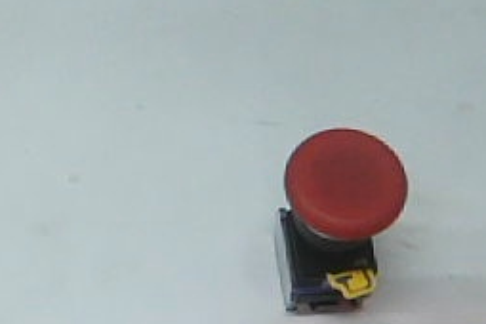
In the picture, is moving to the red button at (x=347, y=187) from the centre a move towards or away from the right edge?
towards
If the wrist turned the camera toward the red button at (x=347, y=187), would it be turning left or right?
right
